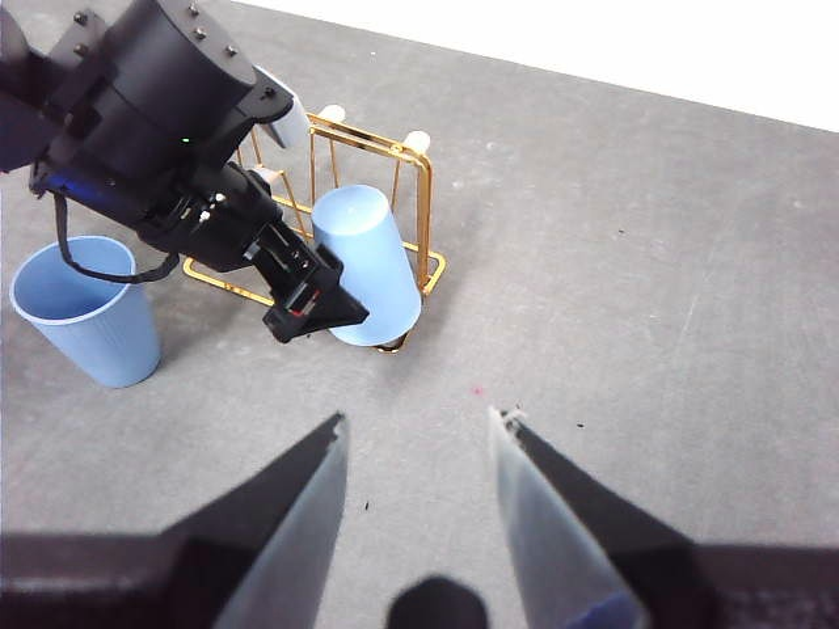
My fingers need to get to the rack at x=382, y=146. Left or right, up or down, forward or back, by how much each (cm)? Left by 3.3 cm; up by 3.1 cm; forward by 32.4 cm.
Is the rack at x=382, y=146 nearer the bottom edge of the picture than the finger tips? No.
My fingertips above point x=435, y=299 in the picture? No.
